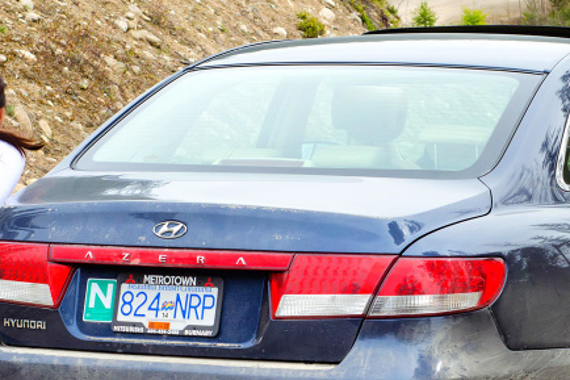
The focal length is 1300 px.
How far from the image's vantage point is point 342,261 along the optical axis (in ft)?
11.1

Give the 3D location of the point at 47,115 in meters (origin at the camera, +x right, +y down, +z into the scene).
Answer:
(-2.61, -0.82, 14.60)

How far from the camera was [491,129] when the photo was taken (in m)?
3.97

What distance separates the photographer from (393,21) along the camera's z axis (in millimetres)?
24387

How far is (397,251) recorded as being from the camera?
3367mm

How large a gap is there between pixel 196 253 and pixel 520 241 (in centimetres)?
89

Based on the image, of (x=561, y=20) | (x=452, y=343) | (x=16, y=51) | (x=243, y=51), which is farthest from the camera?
(x=561, y=20)

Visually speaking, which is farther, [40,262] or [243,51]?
[243,51]

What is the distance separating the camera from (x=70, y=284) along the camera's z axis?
367 cm

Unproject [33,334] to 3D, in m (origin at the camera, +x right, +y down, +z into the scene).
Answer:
(-0.71, 0.41, 3.70)

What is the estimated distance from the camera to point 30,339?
146 inches

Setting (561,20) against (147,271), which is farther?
(561,20)

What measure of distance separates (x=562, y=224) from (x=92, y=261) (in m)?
1.35

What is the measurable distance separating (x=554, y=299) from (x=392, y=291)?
1.79 feet

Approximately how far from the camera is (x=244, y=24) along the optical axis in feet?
66.4

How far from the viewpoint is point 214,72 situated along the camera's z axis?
188 inches

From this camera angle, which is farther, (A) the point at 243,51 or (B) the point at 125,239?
(A) the point at 243,51

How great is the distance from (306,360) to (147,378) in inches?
17.5

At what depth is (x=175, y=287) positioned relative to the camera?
354 cm

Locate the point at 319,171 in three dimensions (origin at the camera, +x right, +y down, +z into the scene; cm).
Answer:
(10, -5, 390)

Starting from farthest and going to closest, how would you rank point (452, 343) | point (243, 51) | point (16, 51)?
point (16, 51), point (243, 51), point (452, 343)

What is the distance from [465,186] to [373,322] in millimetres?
564

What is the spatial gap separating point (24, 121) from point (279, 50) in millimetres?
9616
